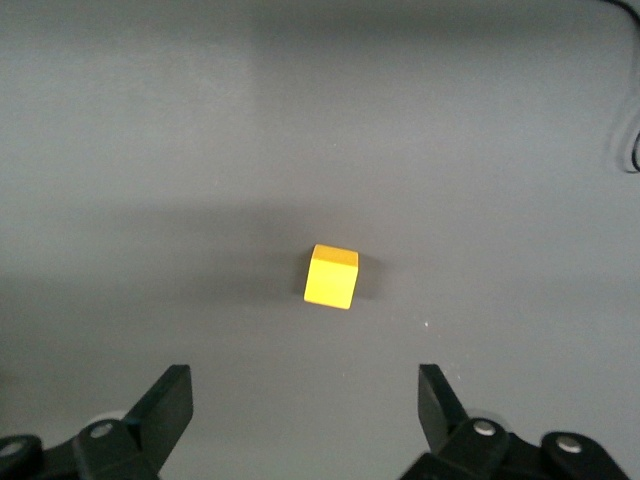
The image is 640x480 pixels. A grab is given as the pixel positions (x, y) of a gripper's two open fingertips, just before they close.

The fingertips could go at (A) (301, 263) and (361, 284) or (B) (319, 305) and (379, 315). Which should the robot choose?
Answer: A

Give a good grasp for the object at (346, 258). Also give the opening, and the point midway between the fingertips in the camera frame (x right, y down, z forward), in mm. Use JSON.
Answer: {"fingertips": [[301, 268], [363, 279]], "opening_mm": 70, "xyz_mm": [10, 36, 433]}

